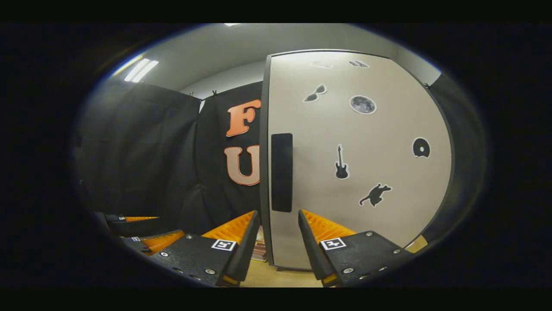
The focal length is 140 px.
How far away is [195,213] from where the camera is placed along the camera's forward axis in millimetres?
867

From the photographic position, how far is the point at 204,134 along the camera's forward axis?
81.2 cm

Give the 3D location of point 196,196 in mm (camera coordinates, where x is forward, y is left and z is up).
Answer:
(845, 585, -310)

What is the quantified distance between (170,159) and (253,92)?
85.7cm

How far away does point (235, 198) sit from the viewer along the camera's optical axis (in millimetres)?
790

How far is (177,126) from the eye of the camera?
82.7 cm

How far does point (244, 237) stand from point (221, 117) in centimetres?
87.5

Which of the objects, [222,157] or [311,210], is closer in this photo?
[311,210]

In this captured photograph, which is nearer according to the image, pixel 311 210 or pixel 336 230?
pixel 336 230

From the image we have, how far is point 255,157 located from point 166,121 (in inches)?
35.17

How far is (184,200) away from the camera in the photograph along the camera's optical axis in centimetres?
86.7

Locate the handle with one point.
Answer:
[282,172]

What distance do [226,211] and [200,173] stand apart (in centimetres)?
34.3

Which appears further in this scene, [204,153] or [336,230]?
[204,153]

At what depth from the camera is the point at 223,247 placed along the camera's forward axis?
6.1cm

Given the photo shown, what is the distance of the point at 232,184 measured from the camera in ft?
2.599

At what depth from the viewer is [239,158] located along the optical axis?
2.544 ft

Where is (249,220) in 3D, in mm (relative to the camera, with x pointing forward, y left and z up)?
(117, 27, -67)
